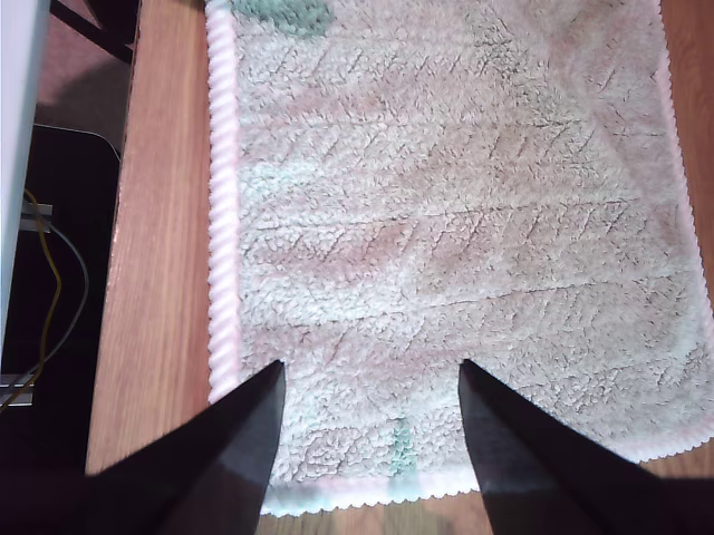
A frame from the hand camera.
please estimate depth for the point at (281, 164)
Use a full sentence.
Looking through the camera, the point at (281, 164) is about 8.0 inches away.
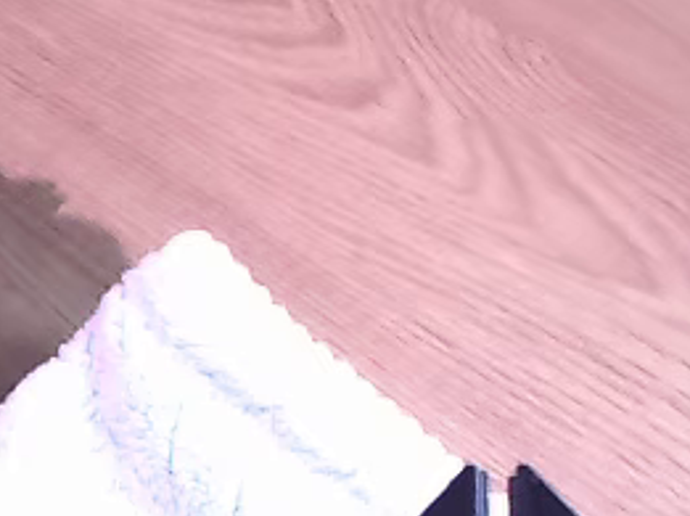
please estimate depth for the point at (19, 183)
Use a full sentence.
Looking through the camera, the point at (19, 183) is about 12.9 inches away.
